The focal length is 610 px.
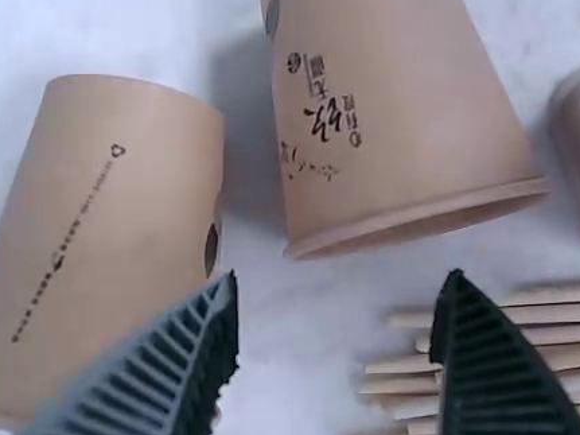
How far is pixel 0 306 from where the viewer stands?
13.9 cm

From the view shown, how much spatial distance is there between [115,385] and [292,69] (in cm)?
8.8

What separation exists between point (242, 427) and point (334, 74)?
0.12m

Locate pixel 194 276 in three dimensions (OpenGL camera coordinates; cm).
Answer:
(-2.4, -1.5, -15.5)

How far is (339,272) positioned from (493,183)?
0.08m

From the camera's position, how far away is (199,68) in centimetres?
20.0

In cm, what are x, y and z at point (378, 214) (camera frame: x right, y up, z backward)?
(1.9, 0.1, -13.4)

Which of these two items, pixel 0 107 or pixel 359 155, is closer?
pixel 359 155

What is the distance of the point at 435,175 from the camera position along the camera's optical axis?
133 mm

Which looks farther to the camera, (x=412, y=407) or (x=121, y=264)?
(x=412, y=407)

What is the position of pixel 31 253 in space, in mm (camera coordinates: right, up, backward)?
(-60, -8, -141)

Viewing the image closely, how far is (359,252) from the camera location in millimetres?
197

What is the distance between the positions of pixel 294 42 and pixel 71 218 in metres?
0.07

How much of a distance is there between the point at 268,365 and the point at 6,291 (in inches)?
3.53

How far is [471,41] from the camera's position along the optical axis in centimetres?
15.2

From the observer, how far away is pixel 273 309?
200 mm

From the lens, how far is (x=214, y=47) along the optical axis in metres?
0.20

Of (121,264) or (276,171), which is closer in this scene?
(121,264)

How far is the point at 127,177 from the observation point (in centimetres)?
14.6

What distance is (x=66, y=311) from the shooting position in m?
0.14

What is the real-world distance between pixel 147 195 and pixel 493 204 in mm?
95
